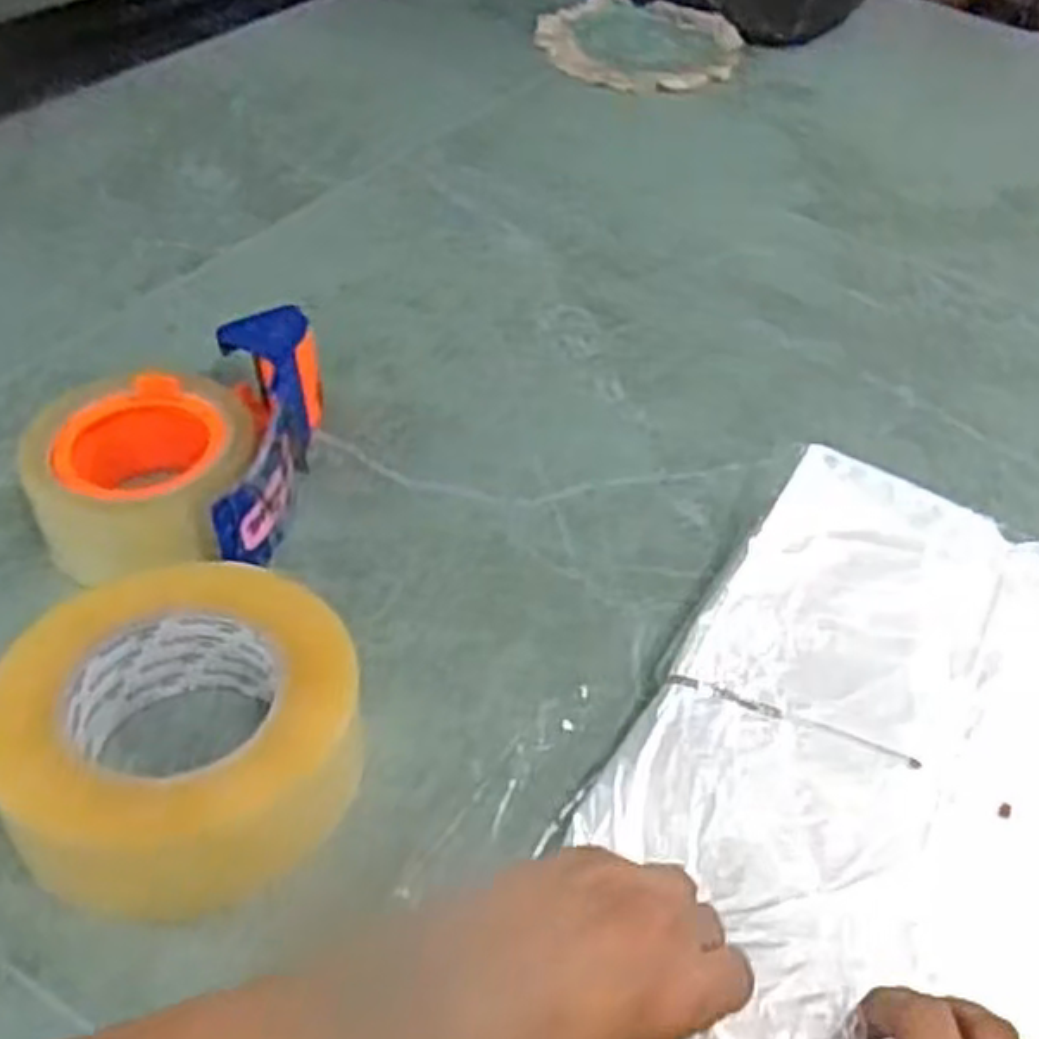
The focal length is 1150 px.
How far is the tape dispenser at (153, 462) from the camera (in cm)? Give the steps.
Opposite edges: (19, 445), (311, 445)
Real span ≈ 14.0 cm
Span in the image = 311 − 19 = 292 px
Depth = focal length × real span ÷ span in the image = 1150 × 14.0 ÷ 292 = 55.1 cm
